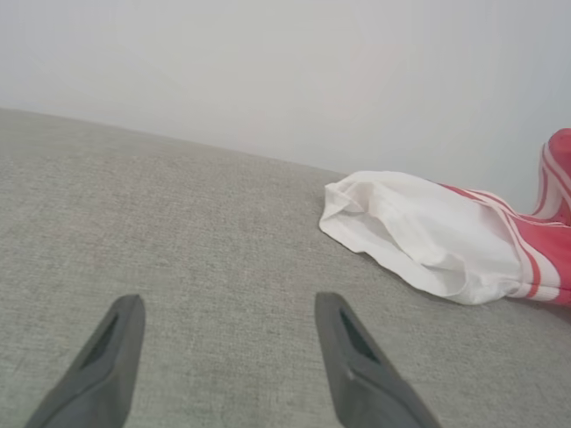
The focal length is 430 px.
Could you work out the distance between point 156,280 and the pale wall at 203,18? In cm, please.
35.7 centimetres

Along the viewing direction, how far away is the pale wall at 203,18? In cm, please.
46.8 centimetres

What's the depth of point 78,378 in this frame? In cm, please.
7.2 centimetres

which one closer to camera, point 156,280 or point 66,150?
point 156,280

How far does point 405,39 sit from point 48,271? In cm, please.
44.9 centimetres

